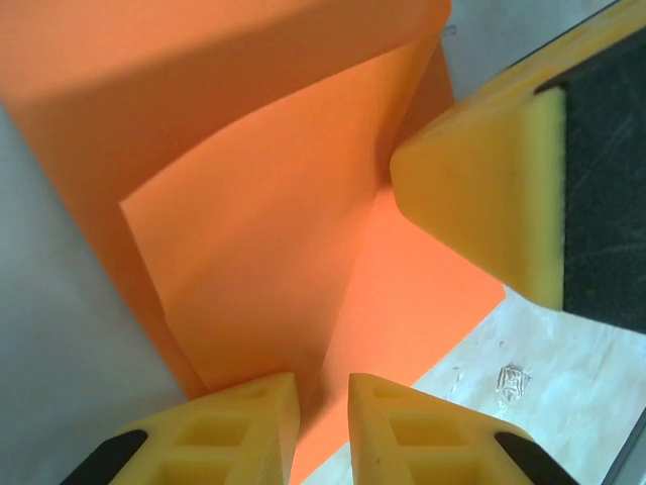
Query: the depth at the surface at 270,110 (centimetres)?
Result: 8.2
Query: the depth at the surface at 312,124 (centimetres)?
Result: 8.8
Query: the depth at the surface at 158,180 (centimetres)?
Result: 7.4
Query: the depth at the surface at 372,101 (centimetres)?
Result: 9.5
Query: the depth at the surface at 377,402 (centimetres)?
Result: 7.4
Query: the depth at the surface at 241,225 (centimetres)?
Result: 8.3
